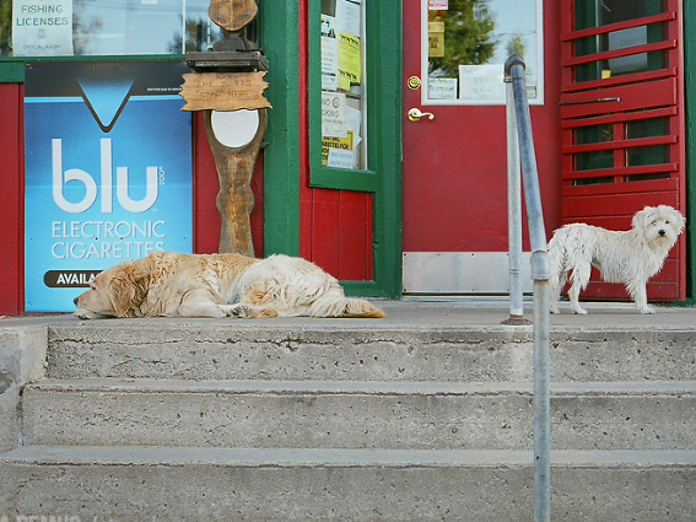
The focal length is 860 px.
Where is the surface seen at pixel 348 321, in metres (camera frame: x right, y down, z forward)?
(0.00, 0.27, 3.90)

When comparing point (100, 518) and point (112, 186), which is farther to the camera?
point (112, 186)

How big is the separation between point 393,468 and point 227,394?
74cm

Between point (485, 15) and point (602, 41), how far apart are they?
820 millimetres

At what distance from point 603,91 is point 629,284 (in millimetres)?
1507

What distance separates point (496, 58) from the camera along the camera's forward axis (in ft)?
19.2

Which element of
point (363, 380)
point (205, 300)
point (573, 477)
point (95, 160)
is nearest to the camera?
point (573, 477)

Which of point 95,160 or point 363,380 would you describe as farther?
point 95,160

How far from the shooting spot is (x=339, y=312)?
419 centimetres

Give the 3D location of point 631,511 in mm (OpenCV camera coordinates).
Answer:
(959, 847, 2884)

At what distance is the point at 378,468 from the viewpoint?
298cm

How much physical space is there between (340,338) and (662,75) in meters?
2.98

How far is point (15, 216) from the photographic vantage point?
204 inches

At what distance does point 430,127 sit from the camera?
5.84 metres

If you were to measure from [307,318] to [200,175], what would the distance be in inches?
54.6

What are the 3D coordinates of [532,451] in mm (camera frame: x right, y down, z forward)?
(672, 695, 3130)

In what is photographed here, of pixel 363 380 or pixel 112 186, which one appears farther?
pixel 112 186

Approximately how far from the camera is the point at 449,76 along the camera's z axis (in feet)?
19.2

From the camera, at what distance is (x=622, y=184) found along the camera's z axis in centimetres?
542

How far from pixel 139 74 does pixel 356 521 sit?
3.18 m

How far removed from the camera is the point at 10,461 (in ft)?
10.3

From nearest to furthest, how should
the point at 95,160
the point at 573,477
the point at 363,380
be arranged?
the point at 573,477 < the point at 363,380 < the point at 95,160

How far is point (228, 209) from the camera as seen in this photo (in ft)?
16.2
